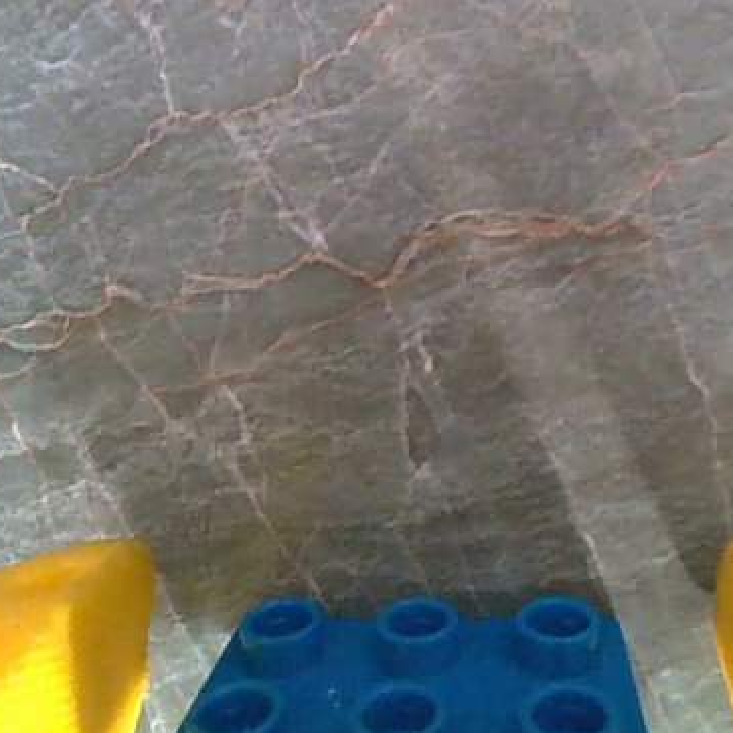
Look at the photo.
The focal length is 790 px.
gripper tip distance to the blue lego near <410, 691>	17 mm
